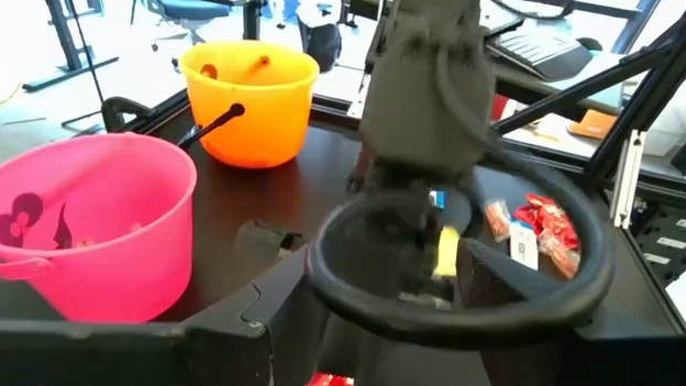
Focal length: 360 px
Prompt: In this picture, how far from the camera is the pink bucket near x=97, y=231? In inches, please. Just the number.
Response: 13.8

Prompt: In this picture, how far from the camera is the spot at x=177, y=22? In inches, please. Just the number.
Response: 112.3

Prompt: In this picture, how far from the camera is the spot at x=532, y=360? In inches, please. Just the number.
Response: 2.6

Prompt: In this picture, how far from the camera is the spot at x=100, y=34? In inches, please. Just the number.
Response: 120.9

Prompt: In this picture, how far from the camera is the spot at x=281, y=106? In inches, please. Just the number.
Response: 16.9

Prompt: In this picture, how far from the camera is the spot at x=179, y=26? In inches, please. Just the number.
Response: 126.1

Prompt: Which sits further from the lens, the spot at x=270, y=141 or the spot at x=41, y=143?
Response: spot at x=41, y=143

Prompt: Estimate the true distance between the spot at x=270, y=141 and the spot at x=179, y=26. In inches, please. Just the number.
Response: 133.3

